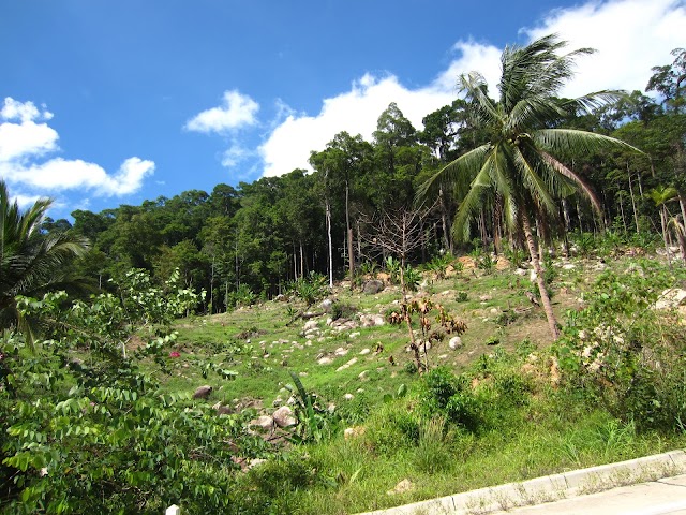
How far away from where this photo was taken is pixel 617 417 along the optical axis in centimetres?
495

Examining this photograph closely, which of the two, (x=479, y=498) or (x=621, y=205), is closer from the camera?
(x=479, y=498)

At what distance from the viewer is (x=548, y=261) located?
16.7 m

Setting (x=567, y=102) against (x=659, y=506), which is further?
(x=567, y=102)

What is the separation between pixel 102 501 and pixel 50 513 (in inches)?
16.8

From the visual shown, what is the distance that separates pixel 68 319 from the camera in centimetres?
398

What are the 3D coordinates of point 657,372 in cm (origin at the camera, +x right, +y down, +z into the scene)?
(346, 127, 488)

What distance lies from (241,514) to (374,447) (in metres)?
2.27

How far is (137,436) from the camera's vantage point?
2.98m

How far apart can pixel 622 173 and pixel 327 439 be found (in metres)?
36.7

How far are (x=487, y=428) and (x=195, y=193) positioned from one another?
69.5 m

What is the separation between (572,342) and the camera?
5305mm

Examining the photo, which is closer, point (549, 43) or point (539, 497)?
point (539, 497)

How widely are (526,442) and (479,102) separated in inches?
287

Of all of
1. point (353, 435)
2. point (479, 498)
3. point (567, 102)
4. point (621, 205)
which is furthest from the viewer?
point (621, 205)

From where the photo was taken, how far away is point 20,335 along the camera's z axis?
3707mm

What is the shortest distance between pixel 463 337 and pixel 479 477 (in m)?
8.72

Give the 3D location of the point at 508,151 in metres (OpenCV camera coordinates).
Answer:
(3.48, -2.22, 9.33)

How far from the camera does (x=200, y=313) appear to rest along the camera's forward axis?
4084cm

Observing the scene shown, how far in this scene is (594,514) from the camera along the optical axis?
9.91 ft

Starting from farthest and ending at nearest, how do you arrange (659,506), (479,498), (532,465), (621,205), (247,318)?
(621,205) → (247,318) → (532,465) → (479,498) → (659,506)

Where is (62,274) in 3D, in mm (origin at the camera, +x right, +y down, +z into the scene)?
(-6271, 372, 9945)

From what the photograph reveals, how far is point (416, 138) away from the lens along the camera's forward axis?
4247cm
